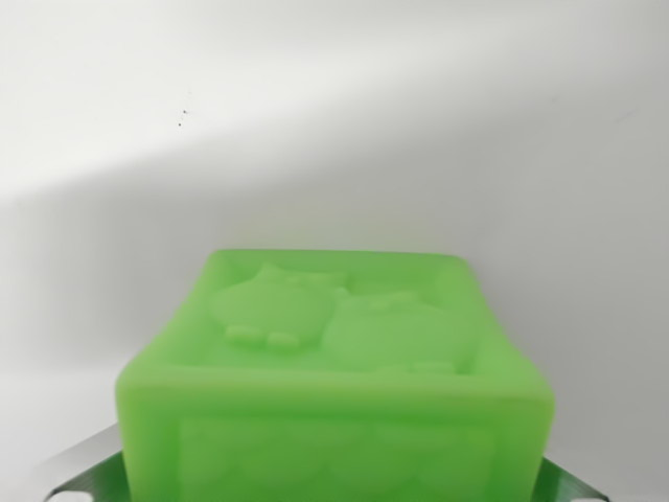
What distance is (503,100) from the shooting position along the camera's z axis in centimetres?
10.3

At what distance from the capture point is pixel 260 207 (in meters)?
0.110

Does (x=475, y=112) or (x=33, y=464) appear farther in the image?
(x=33, y=464)

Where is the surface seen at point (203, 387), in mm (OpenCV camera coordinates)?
(-17, 16, 65)

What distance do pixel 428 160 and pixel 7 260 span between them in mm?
91

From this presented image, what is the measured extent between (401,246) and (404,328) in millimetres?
37

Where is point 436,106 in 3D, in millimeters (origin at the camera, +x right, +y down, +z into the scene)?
(18, -29, 104)

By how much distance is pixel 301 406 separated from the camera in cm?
6.6

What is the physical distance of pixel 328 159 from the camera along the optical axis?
107 mm

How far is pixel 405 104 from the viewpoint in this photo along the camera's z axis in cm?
10.4

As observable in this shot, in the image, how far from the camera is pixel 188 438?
68mm

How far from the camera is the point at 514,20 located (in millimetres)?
99

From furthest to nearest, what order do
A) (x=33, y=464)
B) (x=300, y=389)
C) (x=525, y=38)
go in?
1. (x=33, y=464)
2. (x=525, y=38)
3. (x=300, y=389)

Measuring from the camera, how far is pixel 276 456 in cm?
6.9

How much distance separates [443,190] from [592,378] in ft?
0.184

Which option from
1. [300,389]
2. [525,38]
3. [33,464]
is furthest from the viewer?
[33,464]

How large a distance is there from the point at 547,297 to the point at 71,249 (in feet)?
0.336

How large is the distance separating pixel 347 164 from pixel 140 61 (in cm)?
4.4

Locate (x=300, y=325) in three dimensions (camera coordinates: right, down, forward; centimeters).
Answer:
(-0.6, 1.1, 7.8)

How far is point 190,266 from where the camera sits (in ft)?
0.374

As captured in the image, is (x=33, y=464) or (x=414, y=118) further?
(x=33, y=464)

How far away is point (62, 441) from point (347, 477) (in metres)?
0.089

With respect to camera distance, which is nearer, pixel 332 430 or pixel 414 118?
pixel 332 430
